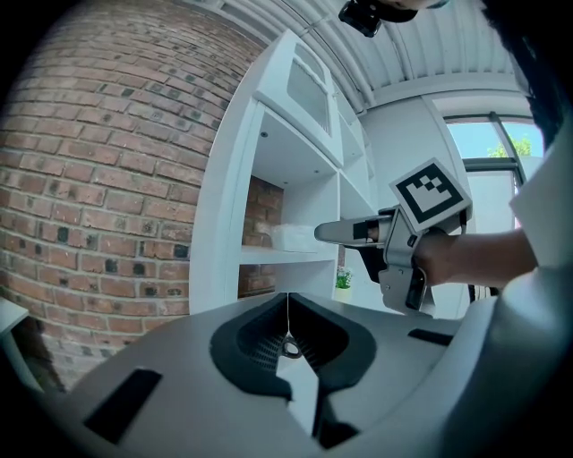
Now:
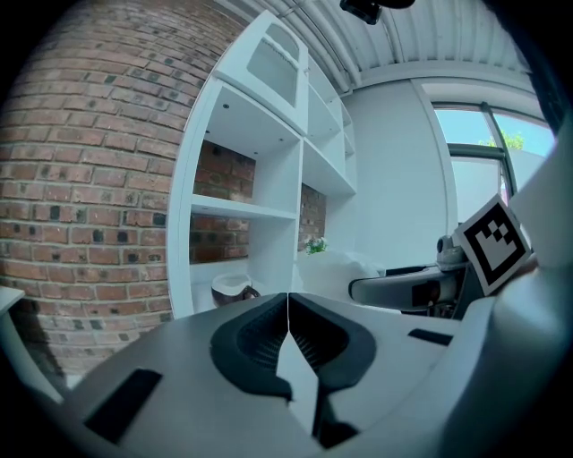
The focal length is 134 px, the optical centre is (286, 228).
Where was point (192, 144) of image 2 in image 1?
[237, 185]
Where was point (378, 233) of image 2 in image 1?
hidden
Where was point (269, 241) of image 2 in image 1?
[302, 278]
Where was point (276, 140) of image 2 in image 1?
[310, 172]
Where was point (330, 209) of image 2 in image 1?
hidden
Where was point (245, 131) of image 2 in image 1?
[280, 162]
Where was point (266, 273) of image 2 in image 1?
hidden
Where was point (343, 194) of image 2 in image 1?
hidden
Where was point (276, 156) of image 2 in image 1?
[308, 187]
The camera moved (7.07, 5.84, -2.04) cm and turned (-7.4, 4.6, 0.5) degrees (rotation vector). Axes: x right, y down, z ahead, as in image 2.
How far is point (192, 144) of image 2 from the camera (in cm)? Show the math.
Match in image 1: (237, 185)
Lens distortion: too large to triangulate
Depth ≈ 16.2 cm
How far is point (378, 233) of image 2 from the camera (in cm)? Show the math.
Match in image 1: hidden, so can't triangulate
Depth ≈ 80.7 cm
